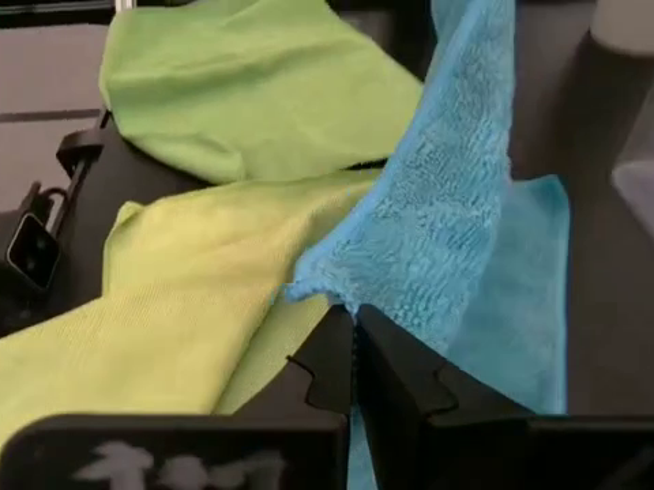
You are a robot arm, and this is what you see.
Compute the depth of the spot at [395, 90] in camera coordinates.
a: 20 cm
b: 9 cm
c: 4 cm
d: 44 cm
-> d
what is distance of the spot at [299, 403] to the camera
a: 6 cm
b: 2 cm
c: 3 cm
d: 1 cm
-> a
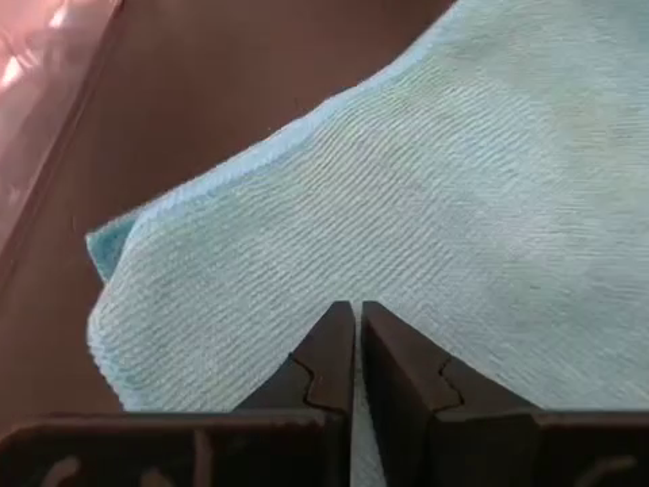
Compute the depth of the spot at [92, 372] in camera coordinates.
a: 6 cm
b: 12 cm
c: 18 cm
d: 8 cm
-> b
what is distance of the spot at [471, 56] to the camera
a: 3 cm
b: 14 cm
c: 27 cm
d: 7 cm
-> b
